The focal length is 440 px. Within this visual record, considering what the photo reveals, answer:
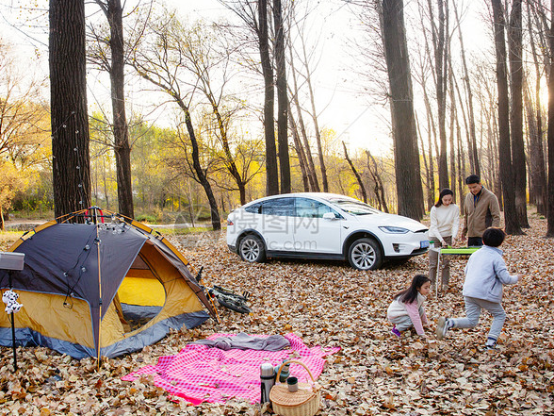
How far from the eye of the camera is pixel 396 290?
7802 millimetres

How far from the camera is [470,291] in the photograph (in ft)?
16.6

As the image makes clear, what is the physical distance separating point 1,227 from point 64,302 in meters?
21.3

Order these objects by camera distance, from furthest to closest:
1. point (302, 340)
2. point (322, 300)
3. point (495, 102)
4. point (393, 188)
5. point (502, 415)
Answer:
point (393, 188)
point (495, 102)
point (322, 300)
point (302, 340)
point (502, 415)

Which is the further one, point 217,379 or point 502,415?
point 217,379

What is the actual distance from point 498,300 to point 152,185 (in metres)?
39.0

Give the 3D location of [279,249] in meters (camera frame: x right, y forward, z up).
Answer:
(0.04, 10.17, -0.97)

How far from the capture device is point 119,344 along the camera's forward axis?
5.13 metres

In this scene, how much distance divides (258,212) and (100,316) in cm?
585

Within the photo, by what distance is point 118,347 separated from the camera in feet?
16.7

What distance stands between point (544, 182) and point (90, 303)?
19696 millimetres

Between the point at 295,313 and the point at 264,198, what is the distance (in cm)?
425

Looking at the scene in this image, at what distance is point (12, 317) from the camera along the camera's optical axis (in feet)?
14.0

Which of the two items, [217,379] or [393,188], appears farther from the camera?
[393,188]

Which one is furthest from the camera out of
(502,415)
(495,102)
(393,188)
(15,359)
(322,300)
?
(393,188)

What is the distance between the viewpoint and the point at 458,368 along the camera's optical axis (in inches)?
179

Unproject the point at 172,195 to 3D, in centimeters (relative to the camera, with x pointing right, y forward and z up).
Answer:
(-1008, 4166, 116)

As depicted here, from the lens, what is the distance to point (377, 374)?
453cm

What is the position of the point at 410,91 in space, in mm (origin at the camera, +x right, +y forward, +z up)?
(3381, 11633, 2947)

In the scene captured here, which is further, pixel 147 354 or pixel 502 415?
pixel 147 354

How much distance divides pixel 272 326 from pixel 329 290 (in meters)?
2.02

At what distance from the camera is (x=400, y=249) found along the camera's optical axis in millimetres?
8970

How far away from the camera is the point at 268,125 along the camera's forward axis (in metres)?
14.1
